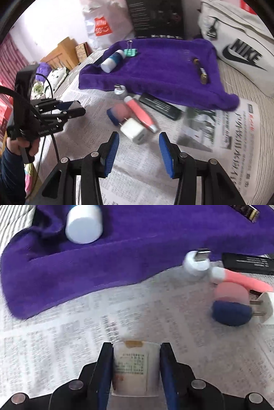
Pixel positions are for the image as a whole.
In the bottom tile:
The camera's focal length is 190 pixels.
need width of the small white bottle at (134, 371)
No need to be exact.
1 in.
